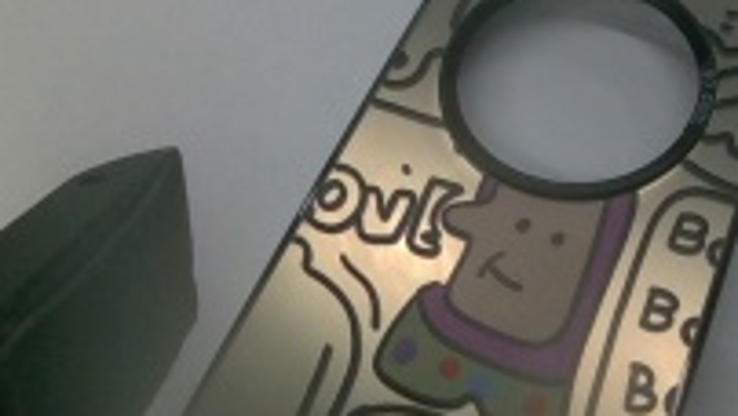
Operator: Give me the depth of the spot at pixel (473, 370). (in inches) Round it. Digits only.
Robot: 5
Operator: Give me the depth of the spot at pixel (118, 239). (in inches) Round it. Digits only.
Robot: 3
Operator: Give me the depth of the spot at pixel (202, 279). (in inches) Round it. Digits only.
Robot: 7
